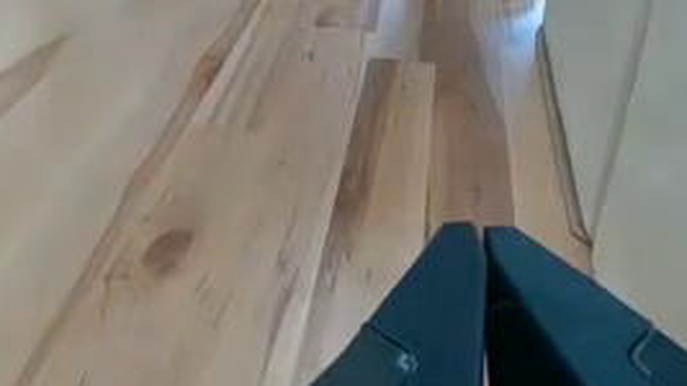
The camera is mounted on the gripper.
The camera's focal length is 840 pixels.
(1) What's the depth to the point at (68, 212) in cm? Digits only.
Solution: 38.6
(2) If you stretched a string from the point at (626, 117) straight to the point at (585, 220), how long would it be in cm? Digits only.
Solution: 8.0
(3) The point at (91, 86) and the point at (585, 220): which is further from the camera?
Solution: point at (91, 86)
